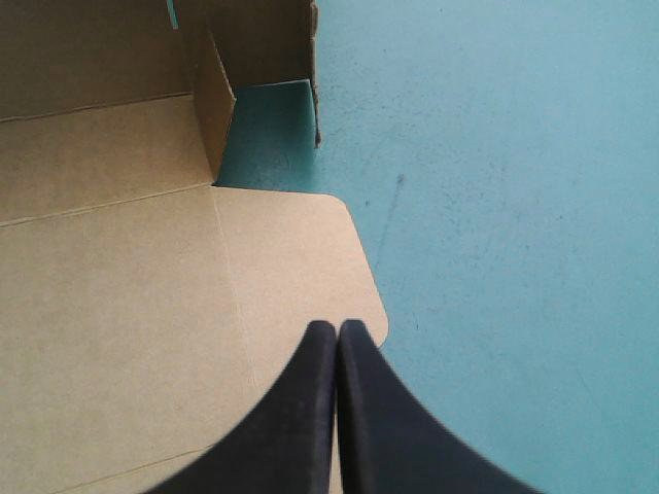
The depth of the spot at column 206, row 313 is 34.8 centimeters.
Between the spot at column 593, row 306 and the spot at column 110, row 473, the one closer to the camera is the spot at column 110, row 473.
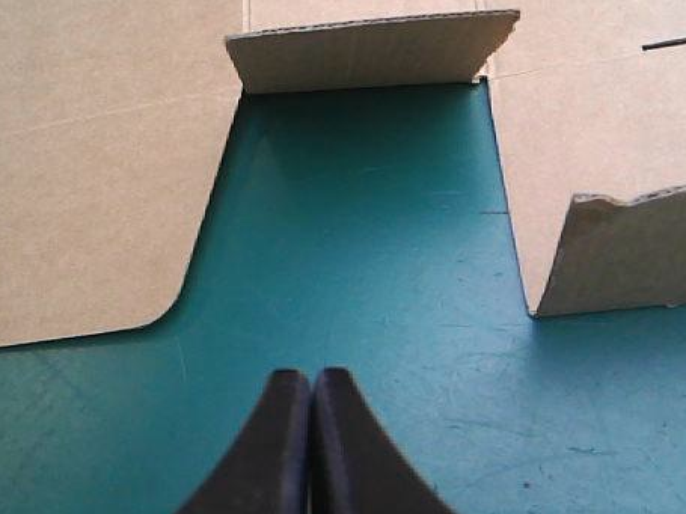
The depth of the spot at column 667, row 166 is 28.3 centimeters.
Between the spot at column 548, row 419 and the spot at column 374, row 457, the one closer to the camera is the spot at column 374, row 457.
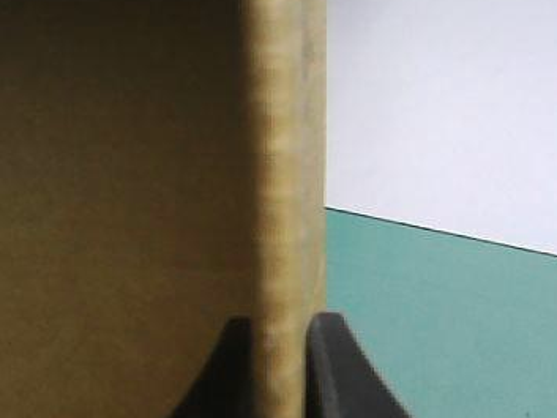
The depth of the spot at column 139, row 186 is 18.3 centimeters.
